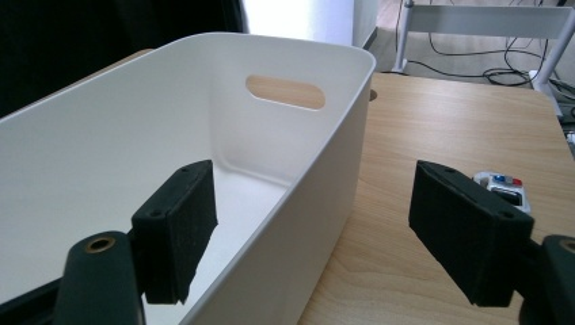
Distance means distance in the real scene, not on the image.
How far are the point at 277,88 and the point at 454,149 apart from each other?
0.287 m

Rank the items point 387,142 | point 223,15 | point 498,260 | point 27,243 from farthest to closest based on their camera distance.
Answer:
point 223,15 > point 387,142 > point 27,243 > point 498,260

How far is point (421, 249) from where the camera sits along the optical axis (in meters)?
0.251

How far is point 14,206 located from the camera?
0.630 feet

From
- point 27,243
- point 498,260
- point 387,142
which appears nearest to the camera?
point 498,260

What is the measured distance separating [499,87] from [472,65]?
172.9 cm

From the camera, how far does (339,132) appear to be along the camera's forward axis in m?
0.154

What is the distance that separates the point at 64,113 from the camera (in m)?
0.207

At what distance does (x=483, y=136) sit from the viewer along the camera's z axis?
36.0 cm

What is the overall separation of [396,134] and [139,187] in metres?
0.301

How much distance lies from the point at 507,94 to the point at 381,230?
12.99 inches

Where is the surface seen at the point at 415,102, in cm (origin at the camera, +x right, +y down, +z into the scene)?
(18.9, -8.8, 43.2)

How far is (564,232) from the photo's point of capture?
0.252 meters

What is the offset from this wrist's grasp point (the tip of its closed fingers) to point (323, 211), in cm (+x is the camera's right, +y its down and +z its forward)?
(1.3, 2.4, 6.6)

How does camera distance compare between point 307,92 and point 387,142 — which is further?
point 307,92

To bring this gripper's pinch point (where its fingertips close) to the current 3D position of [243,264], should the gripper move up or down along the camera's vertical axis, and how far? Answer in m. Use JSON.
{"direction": "down", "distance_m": 0.022}

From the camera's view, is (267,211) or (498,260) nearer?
(498,260)

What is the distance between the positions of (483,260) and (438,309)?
0.179 m

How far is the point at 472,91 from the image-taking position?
1.447 ft

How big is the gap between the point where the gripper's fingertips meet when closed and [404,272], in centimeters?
17.2

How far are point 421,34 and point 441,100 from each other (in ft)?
7.429

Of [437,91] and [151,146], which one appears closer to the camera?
[151,146]

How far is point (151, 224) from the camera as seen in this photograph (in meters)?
0.064

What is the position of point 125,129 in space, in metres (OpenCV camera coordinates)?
(-0.136, -0.028, 0.248)

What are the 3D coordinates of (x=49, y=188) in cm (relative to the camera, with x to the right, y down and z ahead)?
(-16.8, 1.9, 20.7)

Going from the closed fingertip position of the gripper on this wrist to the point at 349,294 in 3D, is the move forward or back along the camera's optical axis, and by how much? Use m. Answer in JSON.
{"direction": "forward", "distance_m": 0.115}

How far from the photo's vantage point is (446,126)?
1.248 ft
